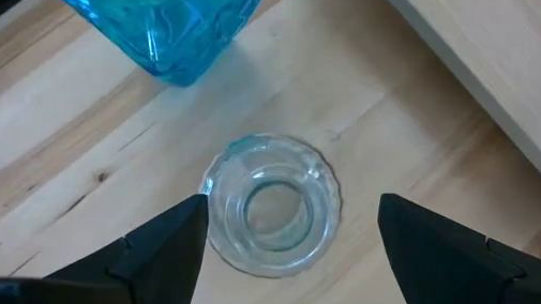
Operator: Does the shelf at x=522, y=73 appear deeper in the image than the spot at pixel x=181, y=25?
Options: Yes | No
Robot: Yes
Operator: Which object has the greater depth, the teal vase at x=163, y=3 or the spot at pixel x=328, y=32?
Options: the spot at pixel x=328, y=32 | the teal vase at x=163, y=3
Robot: the spot at pixel x=328, y=32
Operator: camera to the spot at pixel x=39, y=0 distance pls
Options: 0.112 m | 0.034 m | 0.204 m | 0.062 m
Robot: 0.204 m
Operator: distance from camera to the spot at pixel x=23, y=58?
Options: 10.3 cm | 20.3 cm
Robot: 20.3 cm
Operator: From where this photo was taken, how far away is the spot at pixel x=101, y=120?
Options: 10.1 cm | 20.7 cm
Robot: 20.7 cm
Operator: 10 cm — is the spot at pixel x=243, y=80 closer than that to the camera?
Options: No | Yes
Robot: No
